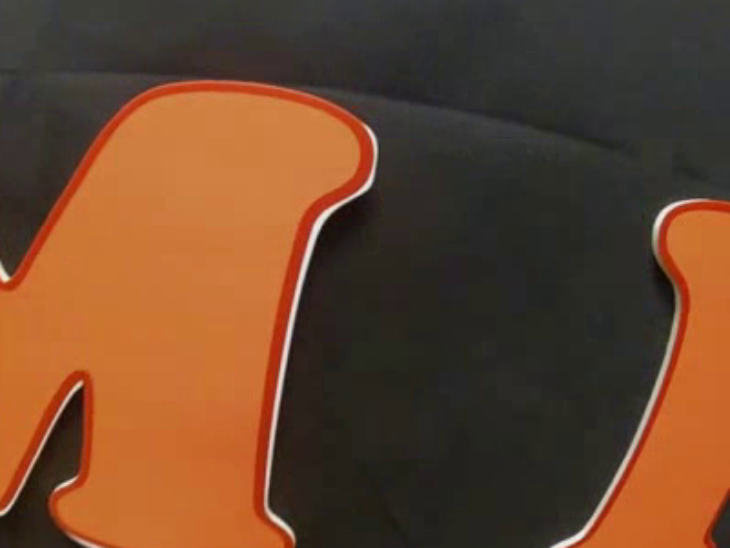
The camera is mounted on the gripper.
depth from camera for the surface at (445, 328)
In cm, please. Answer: 26.9
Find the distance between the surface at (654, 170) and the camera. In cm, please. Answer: 27.8
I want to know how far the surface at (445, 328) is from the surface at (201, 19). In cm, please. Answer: 20.4
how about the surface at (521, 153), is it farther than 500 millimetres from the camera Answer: No.
